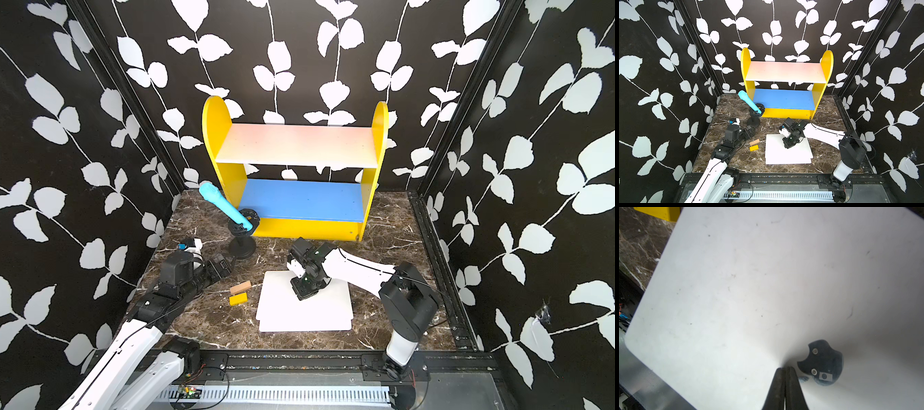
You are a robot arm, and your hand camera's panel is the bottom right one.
the dark apple logo at (821, 362) depth (from camera) ... 0.102 m.
the dark apple logo at (821, 362)_width ... 0.031 m.
